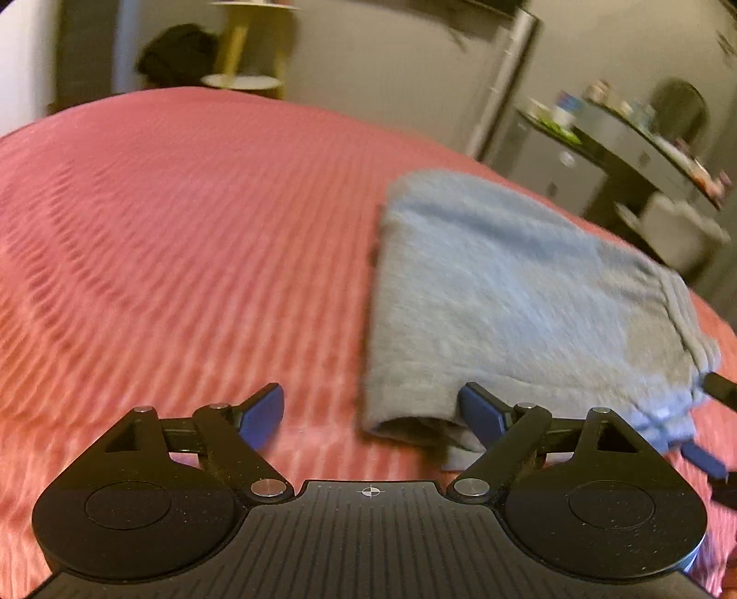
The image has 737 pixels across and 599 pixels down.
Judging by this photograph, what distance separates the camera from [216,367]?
0.597 ft

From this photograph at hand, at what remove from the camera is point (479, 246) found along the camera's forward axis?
246mm

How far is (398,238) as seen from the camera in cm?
23.1

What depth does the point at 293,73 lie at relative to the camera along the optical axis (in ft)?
5.064

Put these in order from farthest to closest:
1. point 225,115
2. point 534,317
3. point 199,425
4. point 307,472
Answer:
1. point 225,115
2. point 534,317
3. point 307,472
4. point 199,425

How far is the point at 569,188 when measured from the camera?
126.0 centimetres

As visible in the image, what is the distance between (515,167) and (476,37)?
0.751 meters

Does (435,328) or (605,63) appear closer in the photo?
(435,328)

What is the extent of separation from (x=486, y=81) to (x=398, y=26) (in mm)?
528

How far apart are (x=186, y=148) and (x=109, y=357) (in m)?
0.273

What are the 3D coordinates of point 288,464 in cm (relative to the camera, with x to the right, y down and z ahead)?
(-4.0, 8.1, 16.0)

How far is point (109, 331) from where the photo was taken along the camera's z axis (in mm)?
170

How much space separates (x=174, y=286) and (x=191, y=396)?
83 mm

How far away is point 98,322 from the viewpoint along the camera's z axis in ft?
0.558

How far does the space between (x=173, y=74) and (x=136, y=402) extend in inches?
68.43

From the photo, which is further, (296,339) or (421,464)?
(296,339)

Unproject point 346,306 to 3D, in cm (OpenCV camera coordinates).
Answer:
(-1.4, 0.1, 23.9)

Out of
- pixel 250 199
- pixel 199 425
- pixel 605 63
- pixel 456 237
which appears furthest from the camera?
pixel 605 63

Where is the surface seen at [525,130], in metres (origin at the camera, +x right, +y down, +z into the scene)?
(0.659, -0.728, 1.196)

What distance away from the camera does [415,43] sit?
135.5 cm

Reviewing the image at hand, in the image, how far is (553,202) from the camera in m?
1.318

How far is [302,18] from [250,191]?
1746 mm
